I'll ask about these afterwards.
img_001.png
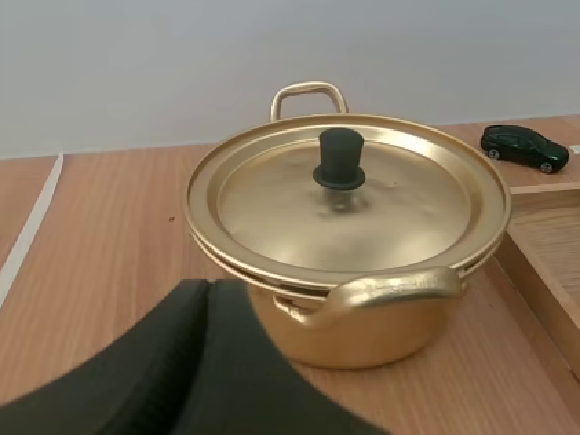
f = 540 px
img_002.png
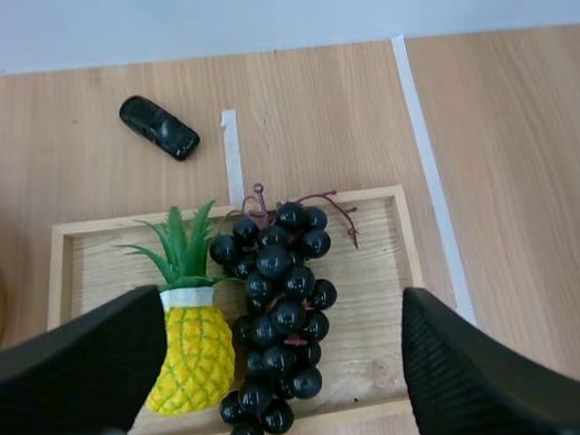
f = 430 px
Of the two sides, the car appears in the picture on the left.
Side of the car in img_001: right.
